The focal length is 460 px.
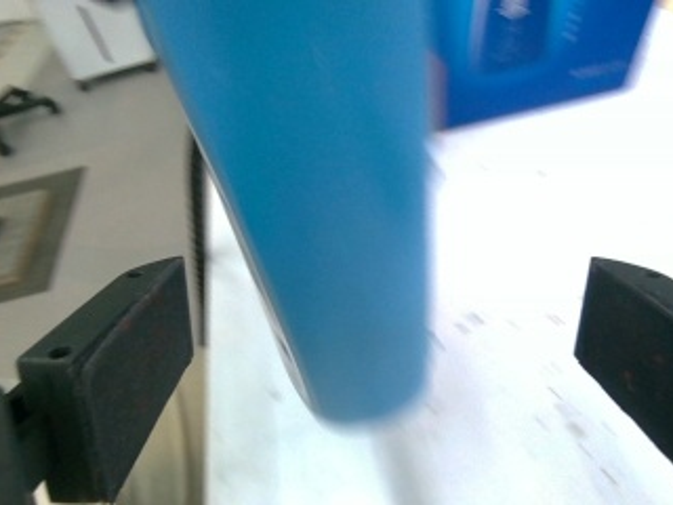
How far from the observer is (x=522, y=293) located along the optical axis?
265 millimetres

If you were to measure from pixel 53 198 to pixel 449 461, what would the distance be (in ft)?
6.878

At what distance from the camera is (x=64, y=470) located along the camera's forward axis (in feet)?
0.221

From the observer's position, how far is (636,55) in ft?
1.208

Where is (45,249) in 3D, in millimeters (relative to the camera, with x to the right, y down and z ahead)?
(-1066, -11, 1664)

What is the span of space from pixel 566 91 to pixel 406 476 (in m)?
0.333

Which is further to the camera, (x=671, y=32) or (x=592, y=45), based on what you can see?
(x=671, y=32)

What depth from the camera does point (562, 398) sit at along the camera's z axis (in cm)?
22.3

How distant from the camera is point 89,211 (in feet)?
5.853

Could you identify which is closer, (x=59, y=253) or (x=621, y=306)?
(x=621, y=306)

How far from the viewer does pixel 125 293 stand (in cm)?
8.3

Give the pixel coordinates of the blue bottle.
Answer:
[316, 190]

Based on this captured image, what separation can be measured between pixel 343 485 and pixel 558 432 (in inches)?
4.13

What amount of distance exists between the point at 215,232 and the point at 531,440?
0.259 meters

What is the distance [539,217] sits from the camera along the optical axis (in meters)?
0.300

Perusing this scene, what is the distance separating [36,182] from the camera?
200.6cm

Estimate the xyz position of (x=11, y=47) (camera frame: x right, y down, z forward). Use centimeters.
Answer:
(-240.5, -151.9, 336.7)

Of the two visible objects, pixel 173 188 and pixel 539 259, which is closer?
pixel 539 259
